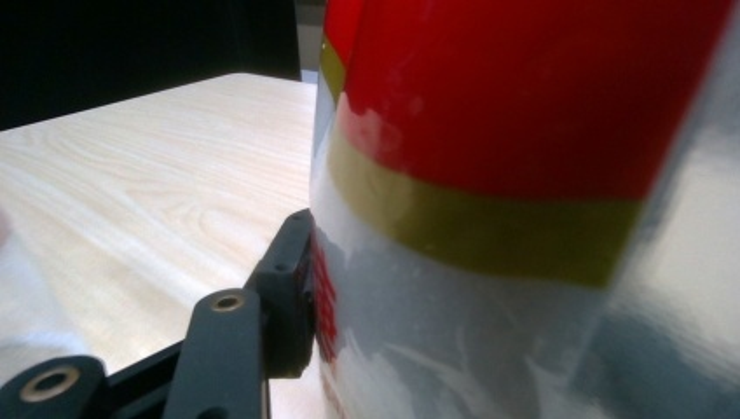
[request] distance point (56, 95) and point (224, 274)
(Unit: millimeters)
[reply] 822 mm
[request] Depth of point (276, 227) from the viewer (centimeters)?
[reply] 27.3 cm
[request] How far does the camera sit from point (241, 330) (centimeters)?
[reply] 6.4 cm
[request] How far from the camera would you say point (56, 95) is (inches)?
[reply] 30.4 in
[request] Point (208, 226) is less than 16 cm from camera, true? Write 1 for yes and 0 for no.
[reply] 0
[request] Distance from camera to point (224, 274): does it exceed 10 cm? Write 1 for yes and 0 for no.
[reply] 1
